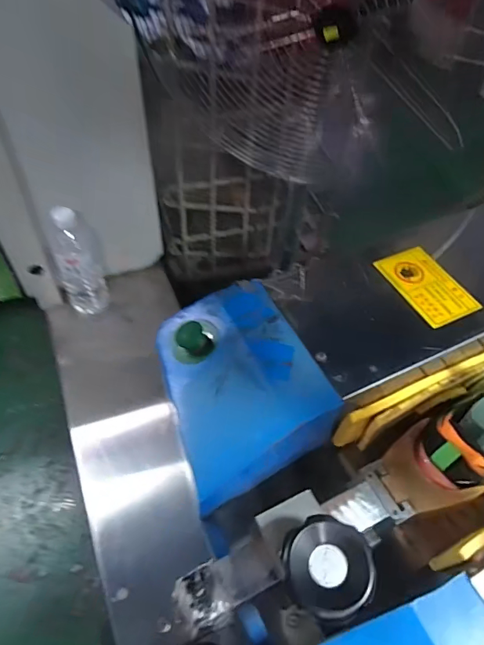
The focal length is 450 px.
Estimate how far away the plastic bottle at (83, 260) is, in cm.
76.1
